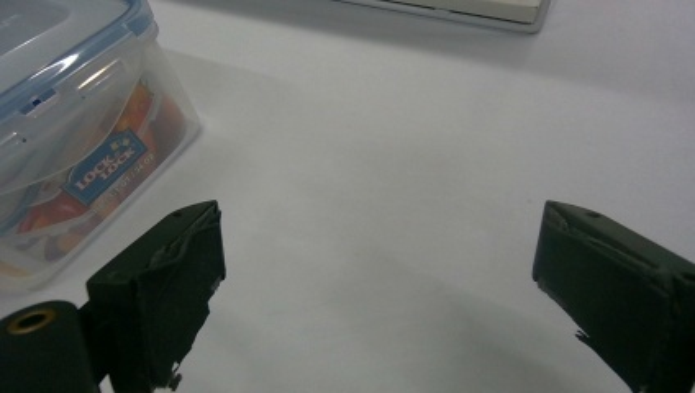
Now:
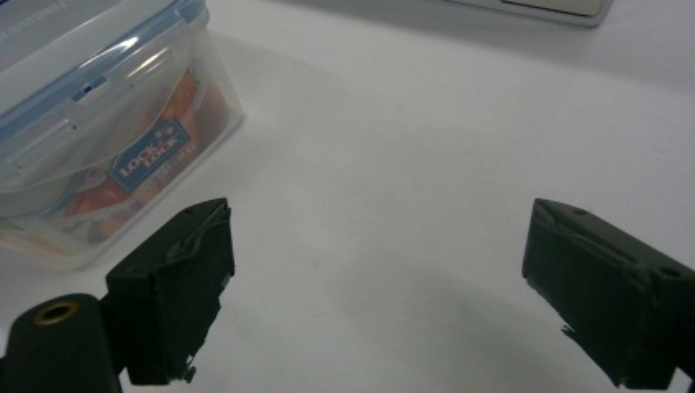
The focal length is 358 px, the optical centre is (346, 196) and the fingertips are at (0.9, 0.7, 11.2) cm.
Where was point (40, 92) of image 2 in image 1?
out of view
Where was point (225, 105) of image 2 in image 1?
[181, 116]
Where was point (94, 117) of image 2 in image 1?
[44, 129]
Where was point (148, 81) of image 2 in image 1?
[99, 92]
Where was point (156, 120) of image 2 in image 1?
[110, 131]
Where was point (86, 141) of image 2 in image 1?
[37, 154]
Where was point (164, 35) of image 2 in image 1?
[113, 47]
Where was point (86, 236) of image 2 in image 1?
[42, 253]
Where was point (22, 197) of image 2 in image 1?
out of view
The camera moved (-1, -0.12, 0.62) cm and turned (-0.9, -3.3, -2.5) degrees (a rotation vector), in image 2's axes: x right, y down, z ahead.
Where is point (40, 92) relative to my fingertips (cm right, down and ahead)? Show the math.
Same point in image 1: out of view, so can't triangulate
Depth: about 12.0 cm
Right of the camera = (x - centre x) * depth / focal length = (40 - 346) * 12.0 / 358 = -10.3 cm
Down from the camera = (y - centre y) * depth / focal length = (92 - 196) * 12.0 / 358 = -3.5 cm
From the fingertips = (right, down, depth) - fingertips = (-10.3, -3.5, 12.0) - (0.9, 0.7, 11.2) = (-11.2, -4.2, 0.8) cm
Between the fingers? no
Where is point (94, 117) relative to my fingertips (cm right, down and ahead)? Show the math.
Same point in image 1: (44, 129)
Lens distortion: small
Without the rotation = (44, 129) rotated by (0.9, 3.3, 2.5) degrees = (80, 114)
Disparity in x = 80 - 94 = -14 px
Pixels from centre = 80 - 346 = -266 px
Depth = (focal length * move right - pixels from centre * move ahead) / disparity = (358 * (-1) - (-266) * 0.62) / (-14) = (-358 - (-164.92)) / (-14) = -193.08 / (-14) = 13.8 cm
Right of the camera: about -9.9 cm
Down from the camera: about -3.1 cm
From the fingertips = (right, down, depth) - fingertips = (-9.9, -3.1, 13.8) - (0.9, 0.7, 11.2) = (-10.8, -3.8, 2.6) cm
Between the fingers? no
